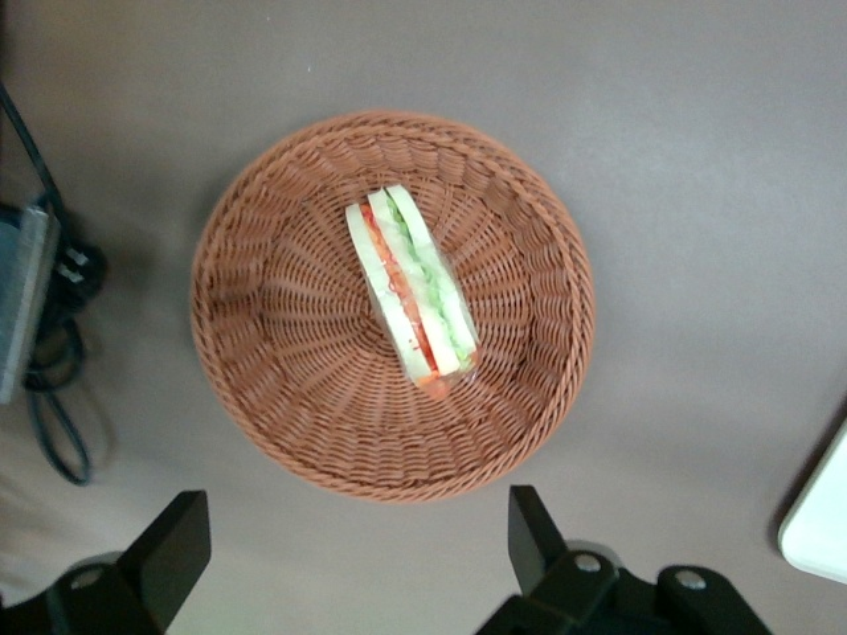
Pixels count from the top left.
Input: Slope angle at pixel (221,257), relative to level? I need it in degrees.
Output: 58
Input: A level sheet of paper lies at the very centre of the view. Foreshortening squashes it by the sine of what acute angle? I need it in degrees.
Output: 74
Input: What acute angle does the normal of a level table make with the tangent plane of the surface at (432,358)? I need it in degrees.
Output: 68
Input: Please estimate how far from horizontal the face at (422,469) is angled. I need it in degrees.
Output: 62
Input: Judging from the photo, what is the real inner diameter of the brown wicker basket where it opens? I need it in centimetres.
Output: 27
